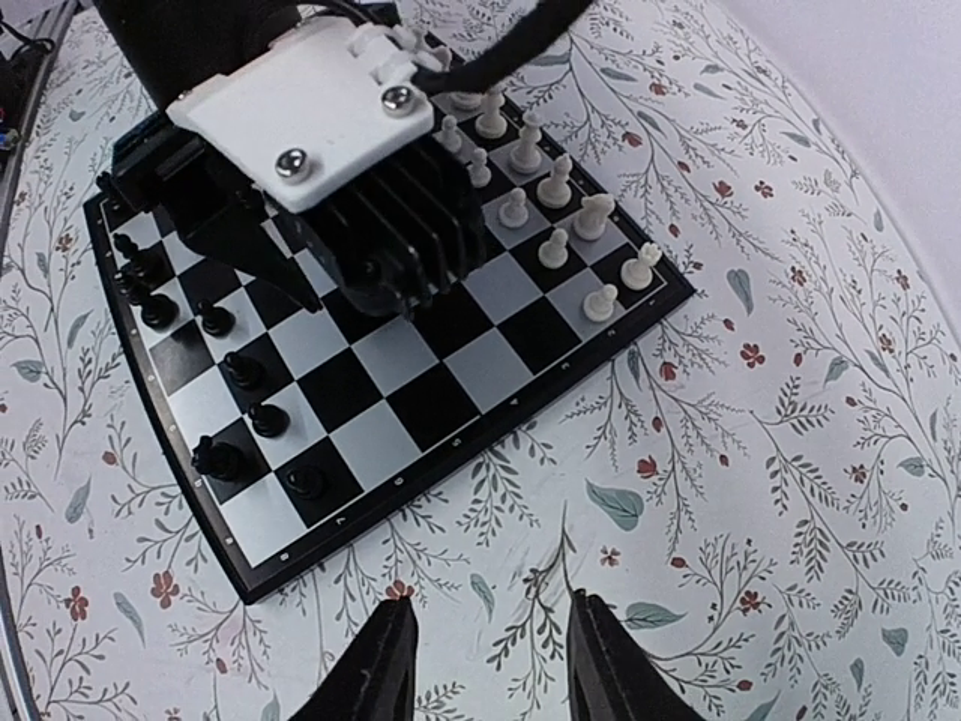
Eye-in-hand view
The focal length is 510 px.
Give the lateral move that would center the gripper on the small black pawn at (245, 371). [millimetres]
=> 114 mm left, roughly.
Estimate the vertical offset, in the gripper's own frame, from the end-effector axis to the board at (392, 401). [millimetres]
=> Move 32 mm down.
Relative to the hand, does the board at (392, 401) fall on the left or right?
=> Left!
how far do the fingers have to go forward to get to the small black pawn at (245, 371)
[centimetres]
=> Approx. 14.1 cm.
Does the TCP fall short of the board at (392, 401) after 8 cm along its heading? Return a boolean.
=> True
